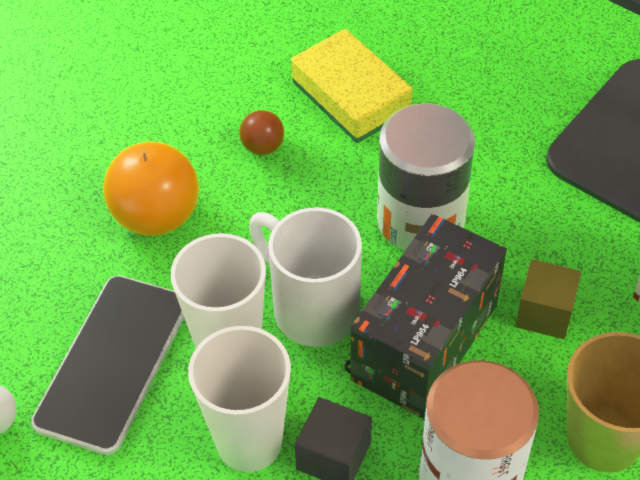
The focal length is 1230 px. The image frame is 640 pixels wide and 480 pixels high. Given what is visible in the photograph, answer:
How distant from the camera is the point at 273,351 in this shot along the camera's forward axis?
0.854 meters

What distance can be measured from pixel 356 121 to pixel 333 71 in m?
0.062

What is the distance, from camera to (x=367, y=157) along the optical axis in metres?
1.084

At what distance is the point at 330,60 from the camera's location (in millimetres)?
1112

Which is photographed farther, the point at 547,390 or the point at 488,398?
the point at 547,390

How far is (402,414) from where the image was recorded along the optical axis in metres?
0.930

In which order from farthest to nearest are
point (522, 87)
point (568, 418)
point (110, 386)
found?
1. point (522, 87)
2. point (110, 386)
3. point (568, 418)

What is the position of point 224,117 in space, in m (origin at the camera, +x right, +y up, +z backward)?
(-0.087, 0.111, -1.115)

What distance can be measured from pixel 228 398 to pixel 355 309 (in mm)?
126

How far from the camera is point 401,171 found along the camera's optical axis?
3.085 feet

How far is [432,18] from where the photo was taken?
3.898ft

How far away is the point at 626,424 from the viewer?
91.8 cm

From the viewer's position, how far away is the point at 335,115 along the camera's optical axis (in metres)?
1.099

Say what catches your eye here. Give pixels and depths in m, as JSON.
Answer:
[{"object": "phone", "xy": [110, 366], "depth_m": 0.950}, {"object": "cup", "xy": [219, 284], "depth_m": 0.933}]

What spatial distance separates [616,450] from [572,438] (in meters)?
0.041

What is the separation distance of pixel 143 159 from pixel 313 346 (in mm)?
204

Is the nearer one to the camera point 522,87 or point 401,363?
point 401,363

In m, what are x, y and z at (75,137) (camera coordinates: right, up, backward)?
(-0.220, 0.092, -1.104)
